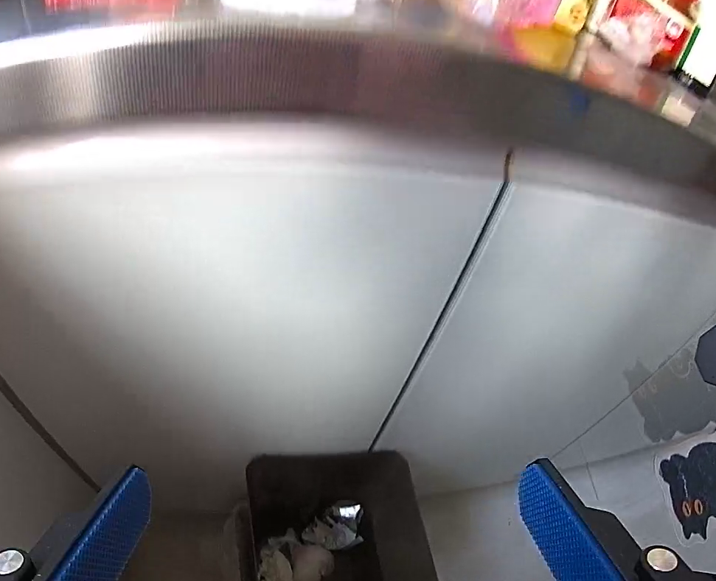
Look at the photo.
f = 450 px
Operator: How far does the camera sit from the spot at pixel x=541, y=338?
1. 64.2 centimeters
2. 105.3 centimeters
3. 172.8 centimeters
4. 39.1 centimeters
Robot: 4. 39.1 centimeters
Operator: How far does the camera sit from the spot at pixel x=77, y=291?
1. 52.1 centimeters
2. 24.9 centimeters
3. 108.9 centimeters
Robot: 2. 24.9 centimeters
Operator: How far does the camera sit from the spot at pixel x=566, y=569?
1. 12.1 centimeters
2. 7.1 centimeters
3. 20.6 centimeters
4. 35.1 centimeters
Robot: 2. 7.1 centimeters
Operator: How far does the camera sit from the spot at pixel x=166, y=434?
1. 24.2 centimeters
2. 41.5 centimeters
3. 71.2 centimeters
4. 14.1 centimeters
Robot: 2. 41.5 centimeters
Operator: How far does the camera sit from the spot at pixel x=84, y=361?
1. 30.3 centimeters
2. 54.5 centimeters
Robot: 1. 30.3 centimeters
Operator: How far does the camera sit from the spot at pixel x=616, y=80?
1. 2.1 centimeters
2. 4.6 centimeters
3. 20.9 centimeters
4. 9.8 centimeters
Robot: 3. 20.9 centimeters
